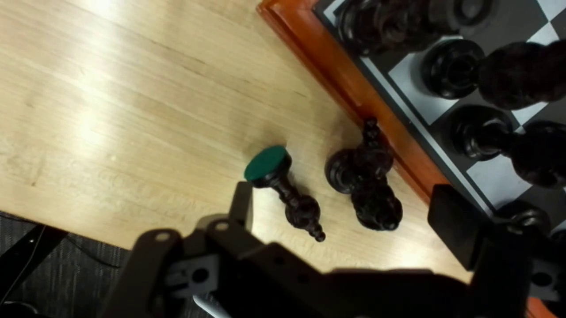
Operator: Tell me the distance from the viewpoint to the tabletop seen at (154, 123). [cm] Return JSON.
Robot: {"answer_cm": 18.6}
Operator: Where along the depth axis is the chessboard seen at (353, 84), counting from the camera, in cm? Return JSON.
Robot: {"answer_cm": 17.2}
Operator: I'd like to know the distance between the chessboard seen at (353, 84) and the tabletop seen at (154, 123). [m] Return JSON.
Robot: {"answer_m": 0.114}
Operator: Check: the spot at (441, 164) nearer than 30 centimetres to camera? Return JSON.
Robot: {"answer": true}
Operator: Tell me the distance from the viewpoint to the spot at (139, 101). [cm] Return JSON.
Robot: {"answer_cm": 18.2}
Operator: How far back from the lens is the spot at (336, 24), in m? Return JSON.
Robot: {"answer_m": 0.156}
